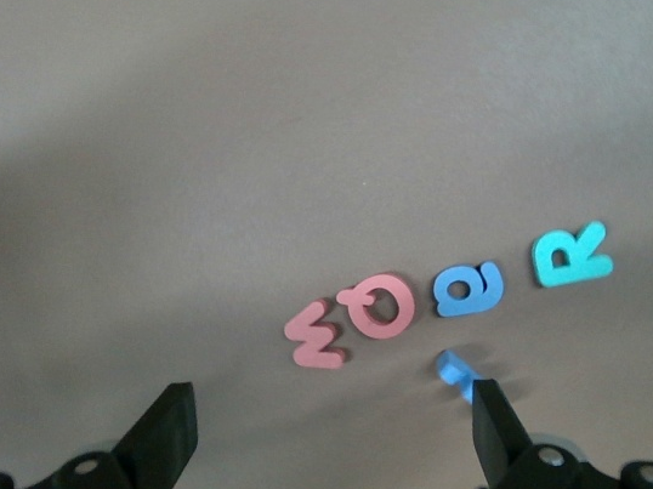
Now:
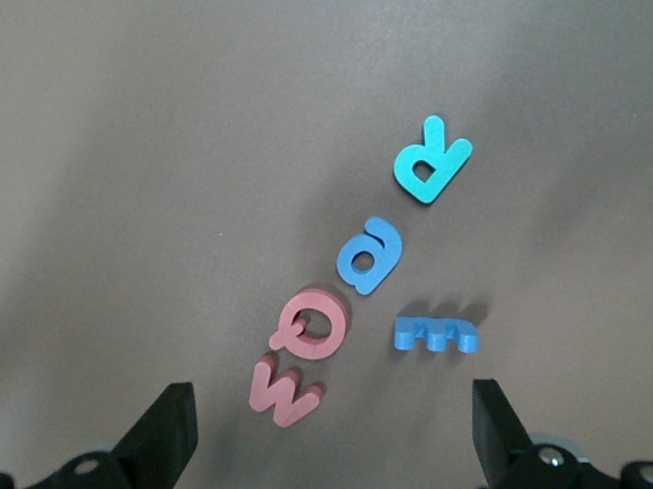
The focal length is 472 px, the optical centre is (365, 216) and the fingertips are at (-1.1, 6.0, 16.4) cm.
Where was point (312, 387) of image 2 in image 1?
[340, 351]
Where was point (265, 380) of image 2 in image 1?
[311, 318]
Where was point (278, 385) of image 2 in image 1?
[318, 330]
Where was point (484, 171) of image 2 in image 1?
[604, 294]
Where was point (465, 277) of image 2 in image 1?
[527, 356]
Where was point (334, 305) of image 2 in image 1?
[411, 304]
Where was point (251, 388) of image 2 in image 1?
[295, 316]
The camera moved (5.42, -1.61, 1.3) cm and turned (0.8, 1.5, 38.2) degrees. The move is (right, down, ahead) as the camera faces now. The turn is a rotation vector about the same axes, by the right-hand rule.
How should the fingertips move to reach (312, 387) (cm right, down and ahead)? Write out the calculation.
In image 1: (340, 351)
Lens distortion: small
Without the rotation = (340, 351) rotated by (-0.8, -1.5, -38.2) degrees = (420, 348)
Disparity in x = 420 - 312 = 108 px
Pixels from centre = 420 - 365 = 55 px
Depth = (focal length × move right - pixels from centre × move ahead) / disparity = (472 × 5.42 - 55 × 1.3) / 108 = (2558.24 - 71.5) / 108 = 2486.74 / 108 = 23.0 cm
Right of the camera = (x - centre x) × depth / focal length = (312 - 365) × 23.0 / 472 = -2.6 cm
Down from the camera = (y - centre y) × depth / focal length = (387 - 216) × 23.0 / 472 = 8.3 cm
Offset = (right, down, depth) - fingertips = (-2.6, 8.3, 23.0) - (-1.1, 6.0, 16.4) = (-1.5, 2.3, 6.6) cm
Between the fingers? no
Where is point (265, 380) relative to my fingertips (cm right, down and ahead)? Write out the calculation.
In image 1: (311, 318)
Lens distortion: small
Without the rotation = (311, 318) rotated by (-0.8, -1.5, -38.2) degrees = (376, 340)
Disparity in x = 376 - 265 = 111 px
Pixels from centre = 376 - 365 = 11 px
Depth = (focal length × move right - pixels from centre × move ahead) / disparity = (472 × 5.42 - 11 × 1.3) / 111 = (2558.24 - 14.3) / 111 = 2543.94 / 111 = 22.9 cm
Right of the camera = (x - centre x) × depth / focal length = (265 - 365) × 22.9 / 472 = -4.9 cm
Down from the camera = (y - centre y) × depth / focal length = (380 - 216) × 22.9 / 472 = 8.0 cm
Offset = (right, down, depth) - fingertips = (-4.9, 8.0, 22.9) - (-1.1, 6.0, 16.4) = (-3.8, 2.0, 6.5) cm
Between the fingers? no
